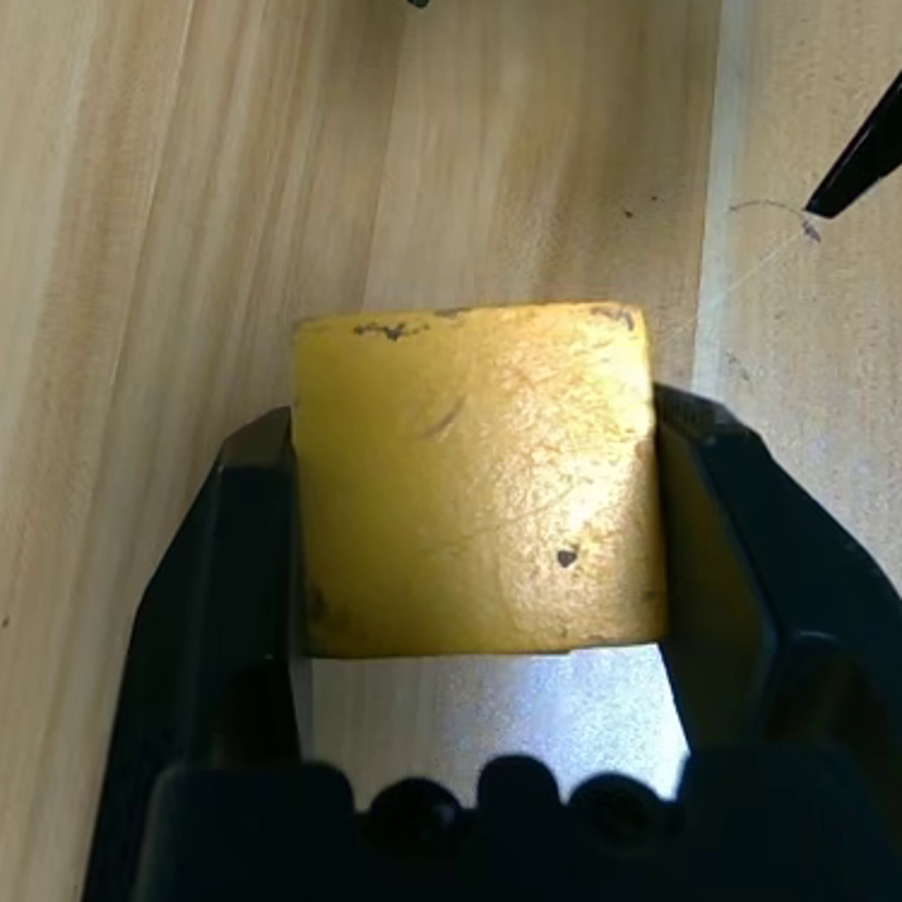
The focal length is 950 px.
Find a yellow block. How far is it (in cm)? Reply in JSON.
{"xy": [475, 443], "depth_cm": 10.6}
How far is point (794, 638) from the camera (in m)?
0.08
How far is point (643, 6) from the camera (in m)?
0.25
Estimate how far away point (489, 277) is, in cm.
23.7
